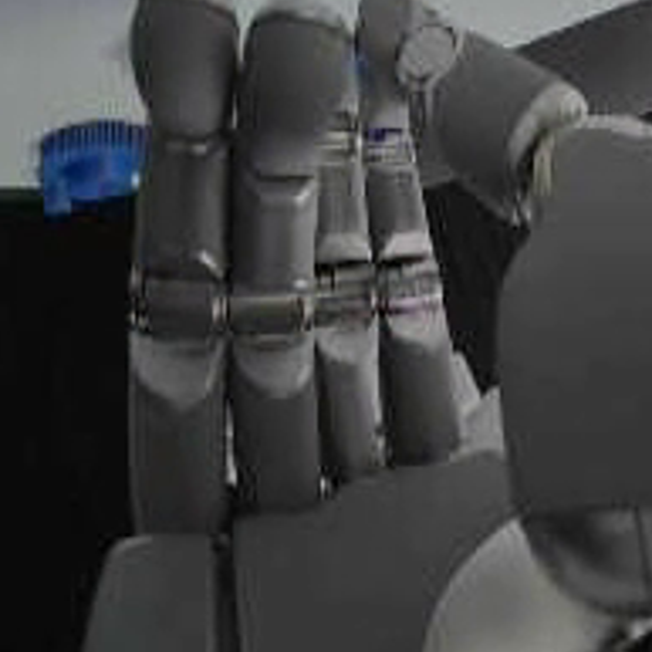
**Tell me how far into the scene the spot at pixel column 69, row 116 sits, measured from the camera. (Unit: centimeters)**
19.8cm

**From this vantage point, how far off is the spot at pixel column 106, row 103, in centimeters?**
19.4cm

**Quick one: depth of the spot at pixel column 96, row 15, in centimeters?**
13.2cm

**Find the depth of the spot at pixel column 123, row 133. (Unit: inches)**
8.5in

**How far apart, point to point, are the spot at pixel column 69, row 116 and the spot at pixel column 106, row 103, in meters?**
0.022m

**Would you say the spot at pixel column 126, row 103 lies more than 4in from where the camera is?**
yes

